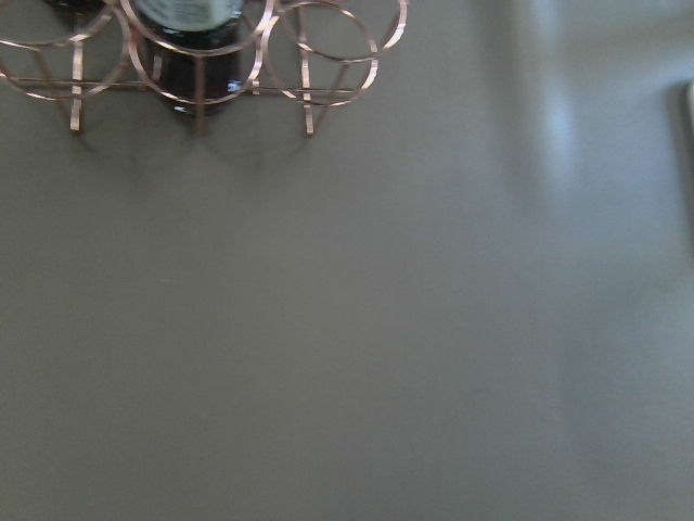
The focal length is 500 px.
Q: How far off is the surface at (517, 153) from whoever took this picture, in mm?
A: Approx. 459 mm.
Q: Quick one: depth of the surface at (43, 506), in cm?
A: Approx. 31.0 cm.
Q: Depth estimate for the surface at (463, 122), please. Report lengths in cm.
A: Approx. 45.3 cm.
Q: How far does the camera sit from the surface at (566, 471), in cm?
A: Approx. 40.5 cm.
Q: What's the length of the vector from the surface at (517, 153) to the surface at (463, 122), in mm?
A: Approx. 58 mm.
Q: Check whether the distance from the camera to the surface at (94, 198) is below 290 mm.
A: No.
